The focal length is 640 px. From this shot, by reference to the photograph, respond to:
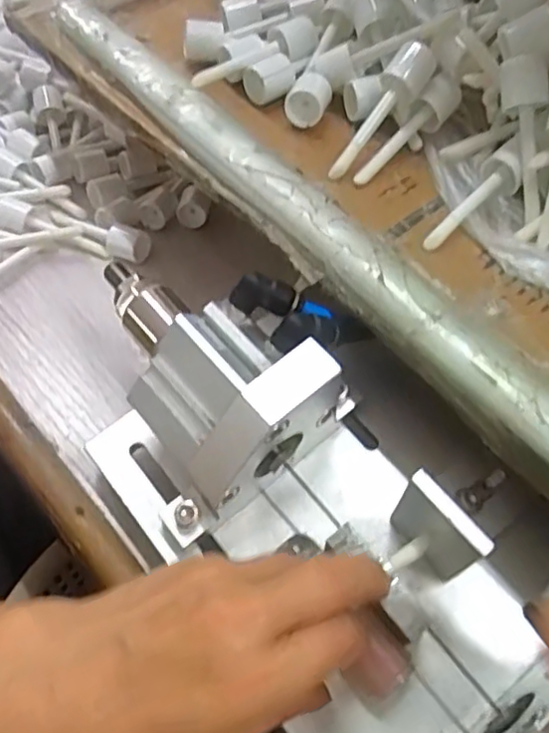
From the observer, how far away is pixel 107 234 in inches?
16.28

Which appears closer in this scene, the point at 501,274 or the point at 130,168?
the point at 501,274

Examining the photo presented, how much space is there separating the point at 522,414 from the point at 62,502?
215 millimetres

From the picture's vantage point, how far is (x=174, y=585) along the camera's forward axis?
215 mm

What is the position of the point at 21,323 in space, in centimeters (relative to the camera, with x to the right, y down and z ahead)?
(-15.1, -2.6, 38.4)

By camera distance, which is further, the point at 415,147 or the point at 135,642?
the point at 415,147

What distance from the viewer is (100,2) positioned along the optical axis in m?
0.384

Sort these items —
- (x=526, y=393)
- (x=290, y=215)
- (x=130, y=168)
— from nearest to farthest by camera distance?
1. (x=526, y=393)
2. (x=290, y=215)
3. (x=130, y=168)

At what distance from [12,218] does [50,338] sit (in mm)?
92

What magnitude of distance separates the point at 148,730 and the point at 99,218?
313 millimetres

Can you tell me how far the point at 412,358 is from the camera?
26.6cm

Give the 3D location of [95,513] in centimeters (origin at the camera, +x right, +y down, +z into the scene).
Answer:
(-8.8, 7.2, 31.7)

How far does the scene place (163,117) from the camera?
13.14 inches

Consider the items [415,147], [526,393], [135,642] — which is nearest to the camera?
[135,642]

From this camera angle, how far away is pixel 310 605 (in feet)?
0.683

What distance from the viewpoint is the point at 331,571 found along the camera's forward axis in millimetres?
216

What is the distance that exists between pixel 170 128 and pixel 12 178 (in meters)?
0.160

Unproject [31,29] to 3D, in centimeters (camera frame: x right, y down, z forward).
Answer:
(-14.5, -20.1, 38.1)

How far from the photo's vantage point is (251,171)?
0.304 m

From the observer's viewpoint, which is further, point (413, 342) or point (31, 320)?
point (31, 320)

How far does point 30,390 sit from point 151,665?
0.206m

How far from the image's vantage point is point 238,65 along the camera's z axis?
344 mm

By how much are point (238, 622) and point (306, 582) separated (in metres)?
0.027
